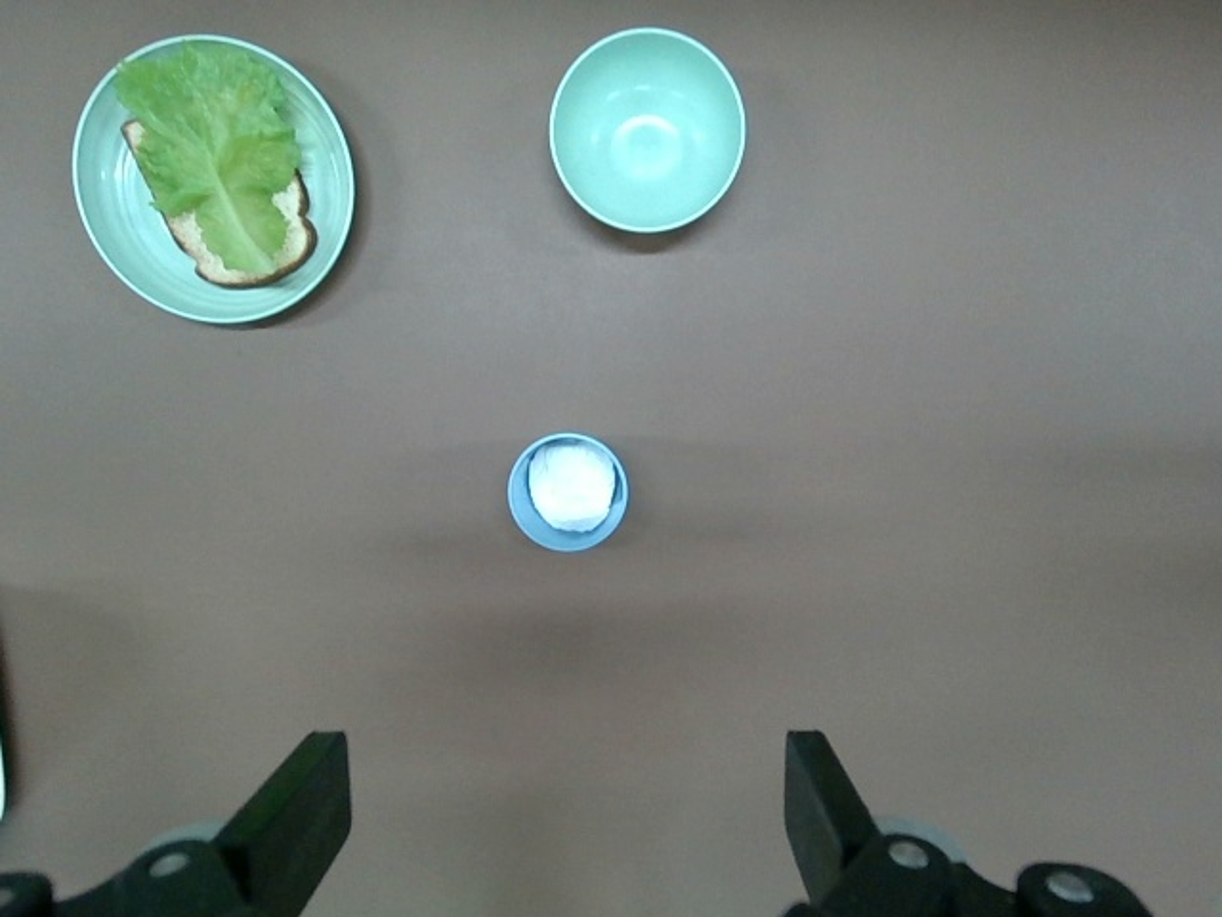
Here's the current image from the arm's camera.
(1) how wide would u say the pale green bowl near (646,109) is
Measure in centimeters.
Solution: 13.7 cm
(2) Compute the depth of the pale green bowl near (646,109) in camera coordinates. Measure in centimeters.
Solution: 54.0 cm
